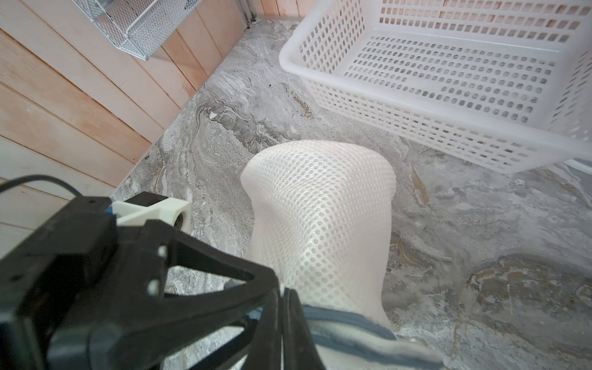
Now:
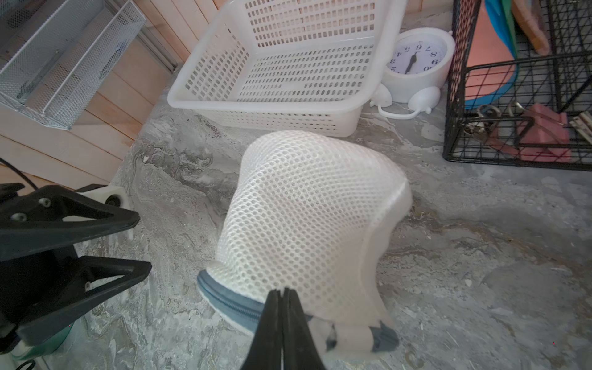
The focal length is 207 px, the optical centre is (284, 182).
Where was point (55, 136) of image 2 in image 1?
[122, 61]
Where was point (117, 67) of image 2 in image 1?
[197, 0]
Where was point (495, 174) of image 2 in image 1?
out of view
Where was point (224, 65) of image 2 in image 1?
[340, 33]
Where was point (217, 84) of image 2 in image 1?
[327, 55]
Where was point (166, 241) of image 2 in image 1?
[234, 221]
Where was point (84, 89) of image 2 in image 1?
[168, 16]
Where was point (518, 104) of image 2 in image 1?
out of view
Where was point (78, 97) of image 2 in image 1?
[161, 24]
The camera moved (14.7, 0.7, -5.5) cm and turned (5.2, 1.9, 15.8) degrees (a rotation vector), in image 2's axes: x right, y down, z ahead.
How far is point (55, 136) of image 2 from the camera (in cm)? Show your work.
Same point in image 1: (122, 61)
Lens distortion: small, but non-square pixels can throw off triangulation
Depth by eye ≈ 51.6 cm
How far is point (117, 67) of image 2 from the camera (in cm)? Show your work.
Same point in image 1: (197, 0)
Lens distortion: small, but non-square pixels can throw off triangulation
Depth by eye ≈ 60.2 cm
